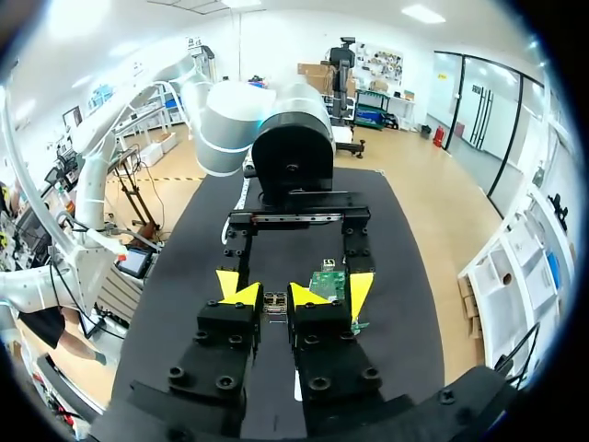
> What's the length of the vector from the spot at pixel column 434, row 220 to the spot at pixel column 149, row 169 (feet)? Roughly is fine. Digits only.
12
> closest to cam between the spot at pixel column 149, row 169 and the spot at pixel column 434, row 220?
spot at pixel column 434, row 220
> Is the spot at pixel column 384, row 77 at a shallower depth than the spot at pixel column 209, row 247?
no
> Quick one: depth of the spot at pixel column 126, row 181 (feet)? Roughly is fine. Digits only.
7
